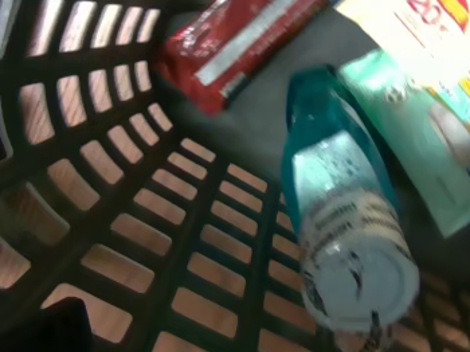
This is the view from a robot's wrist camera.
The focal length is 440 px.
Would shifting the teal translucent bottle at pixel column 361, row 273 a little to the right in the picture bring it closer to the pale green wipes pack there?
Yes.

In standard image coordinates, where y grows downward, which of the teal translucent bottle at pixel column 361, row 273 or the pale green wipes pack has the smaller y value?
The pale green wipes pack.

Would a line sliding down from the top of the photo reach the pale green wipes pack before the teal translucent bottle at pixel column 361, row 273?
Yes.

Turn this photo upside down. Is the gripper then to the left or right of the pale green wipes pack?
Right.

